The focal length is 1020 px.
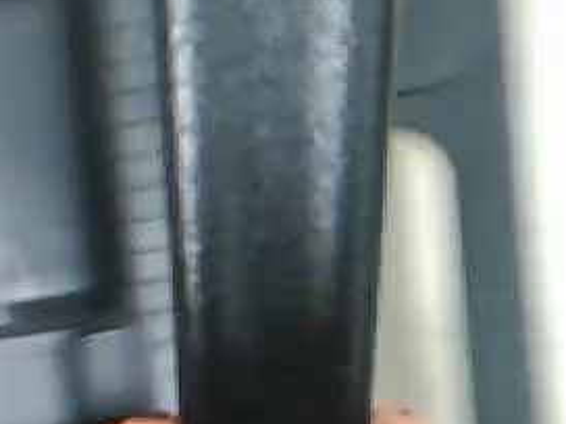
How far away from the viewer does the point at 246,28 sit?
0.092m

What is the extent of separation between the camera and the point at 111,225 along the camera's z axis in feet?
0.571

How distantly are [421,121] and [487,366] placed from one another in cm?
4.9

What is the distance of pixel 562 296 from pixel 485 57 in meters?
0.051

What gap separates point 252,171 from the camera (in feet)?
0.319

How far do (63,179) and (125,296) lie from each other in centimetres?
2.3

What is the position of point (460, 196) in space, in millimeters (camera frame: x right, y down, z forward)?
(34, -3, 195)

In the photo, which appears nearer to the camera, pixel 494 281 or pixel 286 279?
pixel 286 279

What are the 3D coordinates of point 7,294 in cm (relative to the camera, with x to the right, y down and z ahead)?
(-4.7, 1.4, 17.4)

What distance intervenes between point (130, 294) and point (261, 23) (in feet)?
0.305

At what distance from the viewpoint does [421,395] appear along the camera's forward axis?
19.6 cm

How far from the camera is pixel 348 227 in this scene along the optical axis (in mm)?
100

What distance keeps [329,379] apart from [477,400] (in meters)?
0.100

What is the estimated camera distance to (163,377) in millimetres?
178

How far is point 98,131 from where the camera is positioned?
0.567 feet

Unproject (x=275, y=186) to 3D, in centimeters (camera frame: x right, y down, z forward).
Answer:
(-0.1, -0.2, 9.8)

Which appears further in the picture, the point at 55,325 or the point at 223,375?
the point at 55,325

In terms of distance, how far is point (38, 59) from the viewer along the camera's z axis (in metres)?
0.172

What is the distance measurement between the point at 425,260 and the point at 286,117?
0.106 m

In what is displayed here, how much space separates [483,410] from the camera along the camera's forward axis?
198mm
